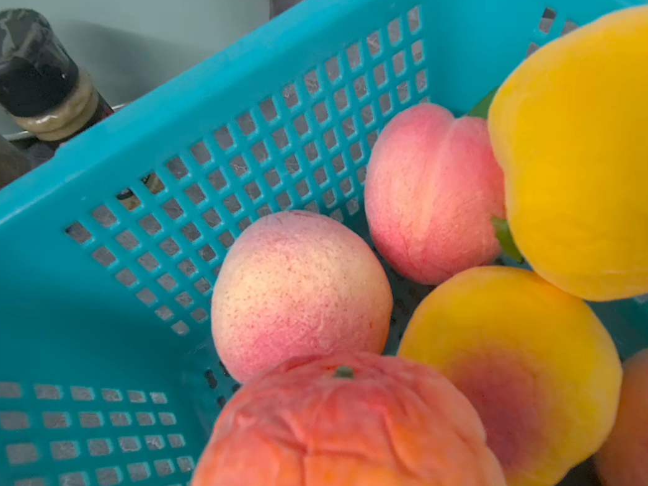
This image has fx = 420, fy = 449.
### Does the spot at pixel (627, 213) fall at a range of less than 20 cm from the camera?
Yes.

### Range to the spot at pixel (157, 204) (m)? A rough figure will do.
0.17

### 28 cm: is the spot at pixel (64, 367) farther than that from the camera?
No.

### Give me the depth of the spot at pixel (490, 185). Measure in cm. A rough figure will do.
16

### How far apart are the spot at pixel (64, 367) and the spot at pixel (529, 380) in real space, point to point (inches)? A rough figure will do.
6

